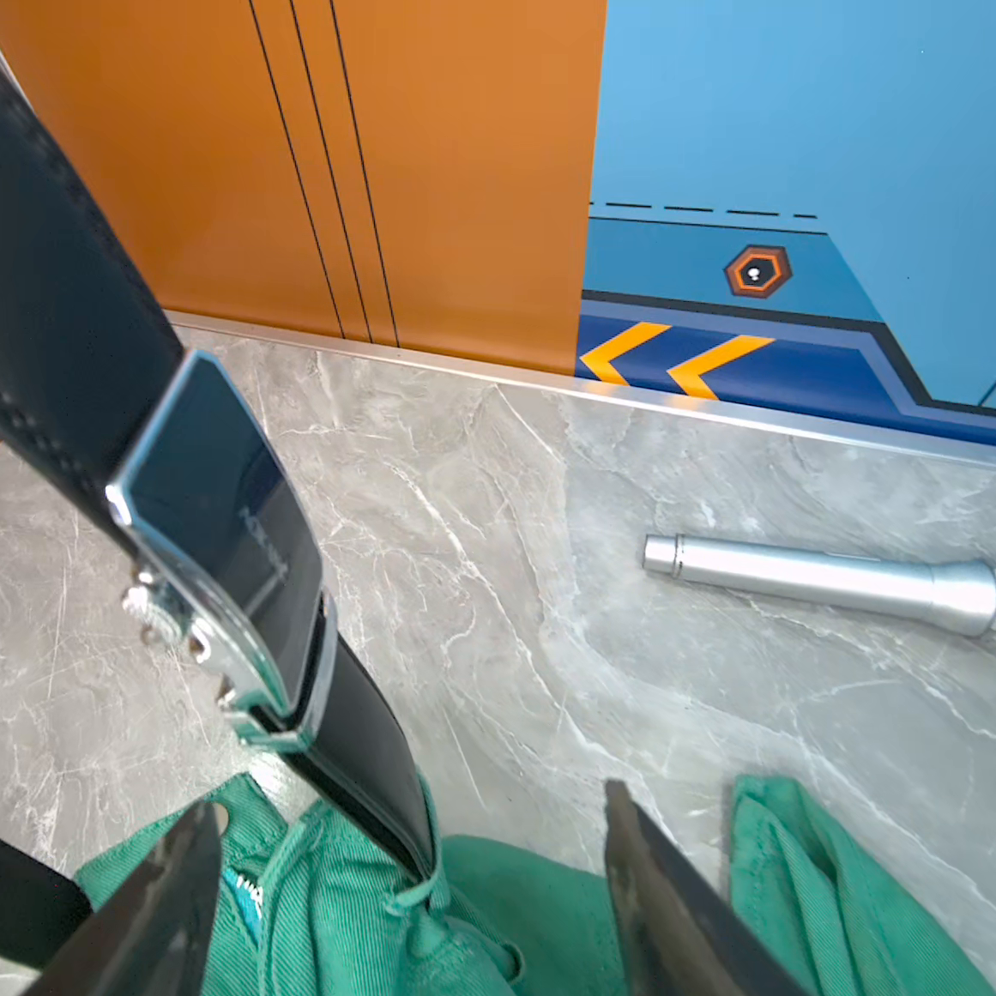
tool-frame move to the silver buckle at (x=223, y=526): left 3.4 cm; up 3.9 cm; forward 2.6 cm
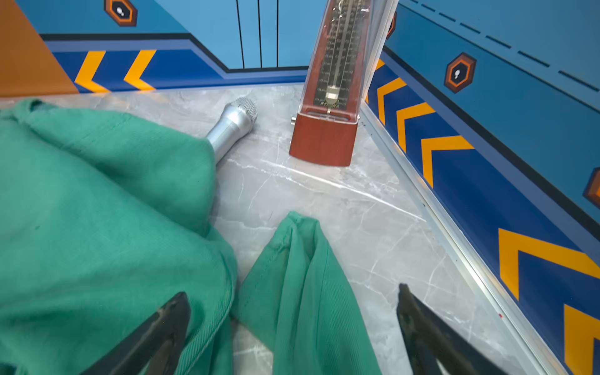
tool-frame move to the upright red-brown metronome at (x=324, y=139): right 4.0 cm; up 0.9 cm; forward 22.0 cm
